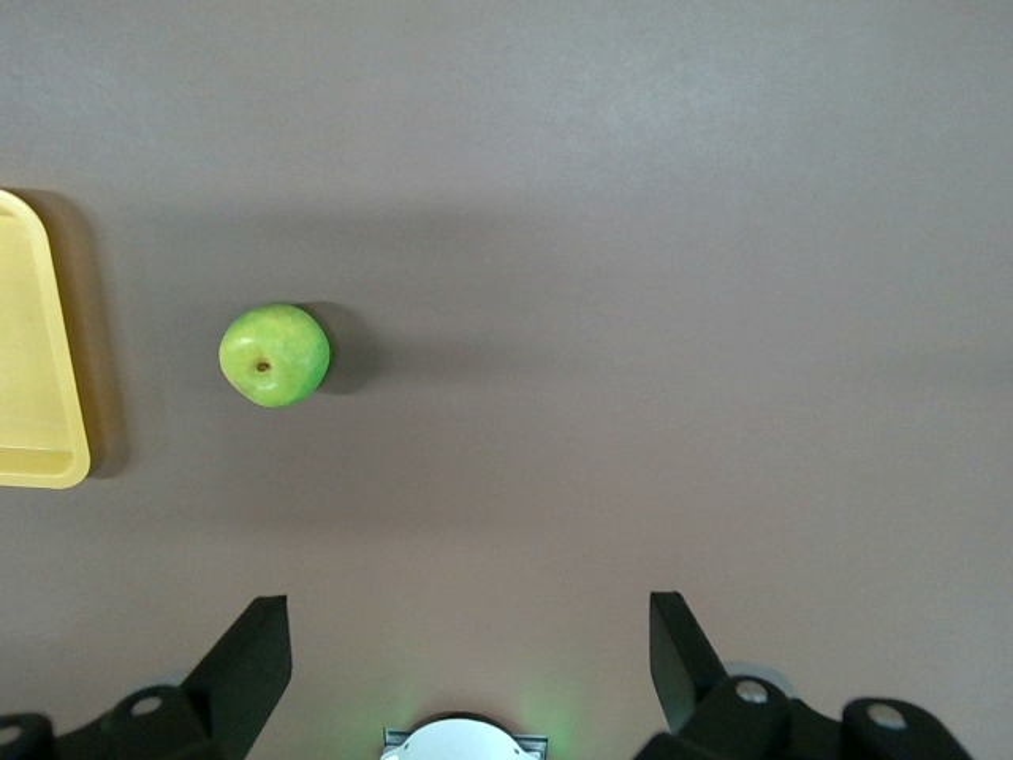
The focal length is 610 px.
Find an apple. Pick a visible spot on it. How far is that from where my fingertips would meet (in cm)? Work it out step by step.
Where the fingertips would meet: pixel (469, 605), depth ≈ 16.4 cm
Apple: pixel (276, 349), depth ≈ 46.1 cm
Ahead = object depth - fingertip depth = 46.1 - 16.4 = 29.7 cm
Right of the fingertips ≈ -16.6 cm
Down from the fingertips ≈ -8.5 cm
Straight-line distance = √(ahead² + right² + down²) = √(29.7² + (-16.6)² + (-8.5)²) = 35.1 cm
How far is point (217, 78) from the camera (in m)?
0.459
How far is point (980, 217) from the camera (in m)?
0.478
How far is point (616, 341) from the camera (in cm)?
52.2
